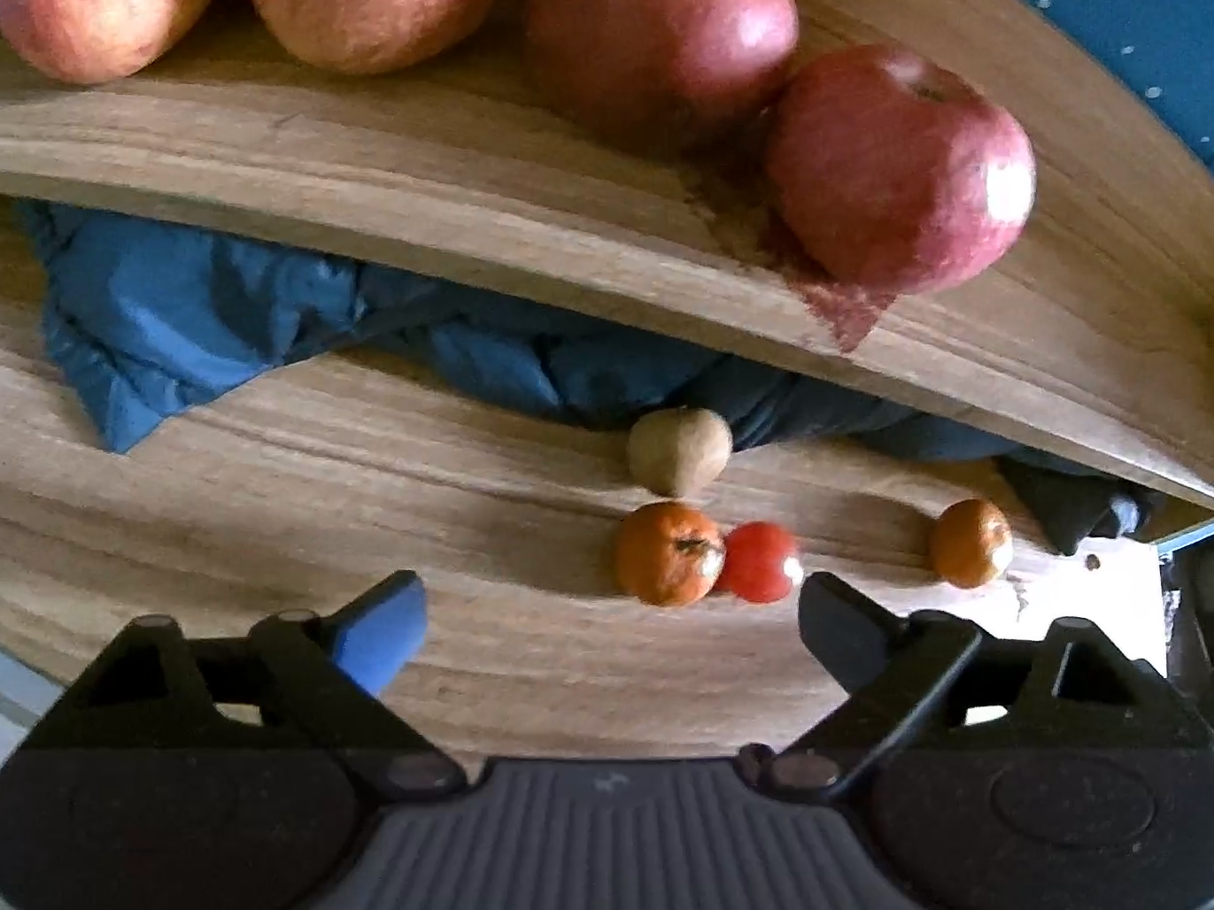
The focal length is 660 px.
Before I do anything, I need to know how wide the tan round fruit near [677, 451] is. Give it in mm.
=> Just about 30 millimetres.
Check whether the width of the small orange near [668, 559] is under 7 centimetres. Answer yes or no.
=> yes
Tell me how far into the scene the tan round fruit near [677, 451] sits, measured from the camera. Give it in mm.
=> The camera is 183 millimetres from the tan round fruit near [677, 451].
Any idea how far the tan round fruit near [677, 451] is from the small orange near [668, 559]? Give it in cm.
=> Roughly 3.1 centimetres in a straight line.
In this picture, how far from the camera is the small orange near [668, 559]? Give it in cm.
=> Approximately 17.0 centimetres.
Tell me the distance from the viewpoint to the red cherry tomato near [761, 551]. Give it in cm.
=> 18.2 centimetres, roughly.
